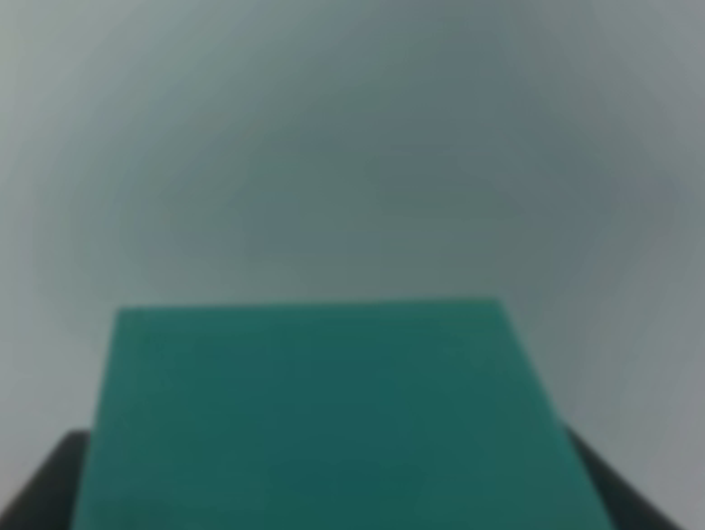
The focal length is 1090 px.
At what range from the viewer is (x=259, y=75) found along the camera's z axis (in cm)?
23.9

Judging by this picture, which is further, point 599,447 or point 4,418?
point 4,418

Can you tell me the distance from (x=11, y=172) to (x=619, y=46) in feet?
0.470

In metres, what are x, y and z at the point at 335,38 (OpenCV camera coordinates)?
(-0.004, -0.051, 0.242)

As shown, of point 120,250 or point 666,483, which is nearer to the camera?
point 120,250

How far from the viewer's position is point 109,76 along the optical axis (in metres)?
0.230

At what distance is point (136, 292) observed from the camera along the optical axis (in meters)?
0.245

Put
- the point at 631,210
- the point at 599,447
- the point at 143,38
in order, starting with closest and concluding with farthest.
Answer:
1. the point at 599,447
2. the point at 143,38
3. the point at 631,210

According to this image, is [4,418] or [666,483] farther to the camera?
[666,483]

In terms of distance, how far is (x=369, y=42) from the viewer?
24.5cm

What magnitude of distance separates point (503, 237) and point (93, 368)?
0.335 ft

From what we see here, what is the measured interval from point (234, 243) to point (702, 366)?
0.128 meters

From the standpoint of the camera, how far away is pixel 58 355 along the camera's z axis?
243 mm

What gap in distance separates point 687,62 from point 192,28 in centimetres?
12.0

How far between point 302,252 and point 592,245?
7.3 centimetres

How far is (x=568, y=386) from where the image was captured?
11.14 inches

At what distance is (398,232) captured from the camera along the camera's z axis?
25.9cm

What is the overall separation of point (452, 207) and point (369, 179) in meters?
0.022

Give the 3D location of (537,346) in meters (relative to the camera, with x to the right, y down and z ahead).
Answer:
(0.046, 0.020, 0.277)

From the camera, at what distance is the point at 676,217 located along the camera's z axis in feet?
0.914

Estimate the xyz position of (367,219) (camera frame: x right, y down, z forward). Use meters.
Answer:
(0.004, -0.011, 0.256)

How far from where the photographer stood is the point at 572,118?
0.264 metres

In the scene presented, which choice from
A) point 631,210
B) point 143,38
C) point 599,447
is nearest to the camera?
point 599,447
